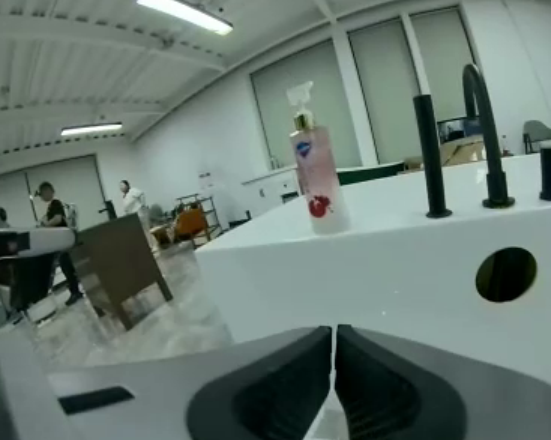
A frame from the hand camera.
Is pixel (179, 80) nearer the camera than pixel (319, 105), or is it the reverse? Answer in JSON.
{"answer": "pixel (319, 105)"}
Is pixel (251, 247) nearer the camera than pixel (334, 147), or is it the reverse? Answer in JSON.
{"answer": "pixel (251, 247)"}
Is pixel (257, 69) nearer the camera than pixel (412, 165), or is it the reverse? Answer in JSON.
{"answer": "pixel (412, 165)"}
